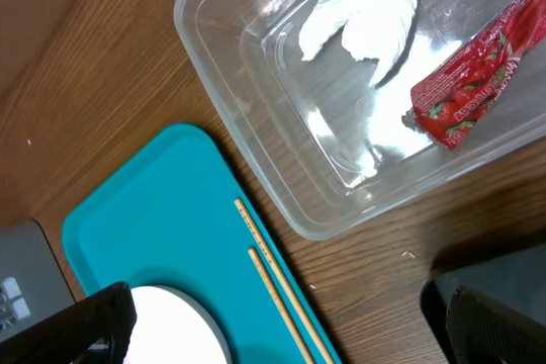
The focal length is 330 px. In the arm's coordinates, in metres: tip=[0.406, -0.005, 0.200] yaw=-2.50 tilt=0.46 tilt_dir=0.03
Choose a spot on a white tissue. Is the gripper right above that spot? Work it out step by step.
White tissue: at (376, 19)
Going straight down, the gripper lands at: (380, 182)
Offset right in the picture ≈ -0.005 m
Offset up in the picture ≈ 0.126 m
Picture right, in the arm's axes = (cos(yaw), sin(yaw)) = (cos(-2.50), sin(-2.50)) = (-0.801, -0.598)
Picture up, in the arm's axes = (-sin(yaw), cos(yaw)) = (0.598, -0.801)
Move = offset right * picture right + offset up * picture up = -0.005 * (-0.801, -0.598) + 0.126 * (0.598, -0.801) = (0.079, -0.098) m
Goal = tip + move = (0.406, -0.005) + (0.079, -0.098) = (0.485, -0.103) m
Length of the move = sqrt(0.079^2 + (-0.098)^2) = 0.126 m
Lined up (within 0.02 m)? 0.126 >= 0.02, so no
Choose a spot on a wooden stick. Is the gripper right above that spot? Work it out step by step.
Wooden stick: at (262, 243)
Going straight down, the gripper lands at: (380, 182)
Offset right in the picture ≈ -0.112 m
Offset up in the picture ≈ -0.068 m
Picture right, in the arm's axes = (cos(yaw), sin(yaw)) = (cos(-2.50), sin(-2.50)) = (-0.801, -0.598)
Picture up, in the arm's axes = (-sin(yaw), cos(yaw)) = (0.598, -0.801)
Move = offset right * picture right + offset up * picture up = -0.112 * (-0.801, -0.598) + (-0.068) * (0.598, -0.801) = (0.049, 0.121) m
Goal = tip + move = (0.406, -0.005) + (0.049, 0.121) = (0.455, 0.116) m
Length of the move = sqrt(0.049^2 + 0.121^2) = 0.131 m
Lined up (within 0.02 m)? 0.131 >= 0.02, so no
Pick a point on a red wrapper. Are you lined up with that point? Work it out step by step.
Red wrapper: at (455, 95)
Going straight down, the gripper lands at: (380, 182)
Offset right in the picture ≈ 0.051 m
Offset up in the picture ≈ 0.069 m
Picture right, in the arm's axes = (cos(yaw), sin(yaw)) = (cos(-2.50), sin(-2.50)) = (-0.801, -0.598)
Picture up, in the arm's axes = (-sin(yaw), cos(yaw)) = (0.598, -0.801)
Move = offset right * picture right + offset up * picture up = 0.051 * (-0.801, -0.598) + 0.069 * (0.598, -0.801) = (0.000, -0.086) m
Goal = tip + move = (0.406, -0.005) + (0.000, -0.086) = (0.406, -0.091) m
Length of the move = sqrt(0.000^2 + (-0.086)^2) = 0.086 m
Lined up (within 0.02 m)? 0.086 >= 0.02, so no
